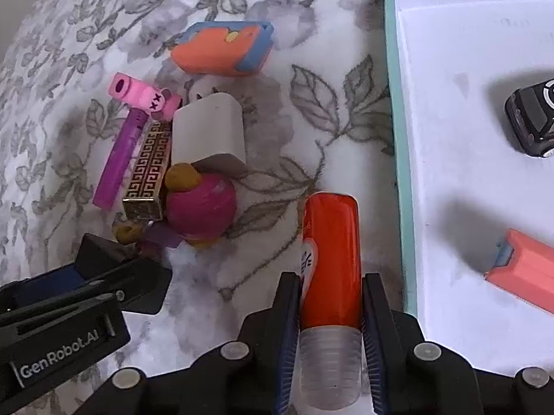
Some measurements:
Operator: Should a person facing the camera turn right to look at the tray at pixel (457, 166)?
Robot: no
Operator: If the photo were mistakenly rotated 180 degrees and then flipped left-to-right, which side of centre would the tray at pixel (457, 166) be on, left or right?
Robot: right
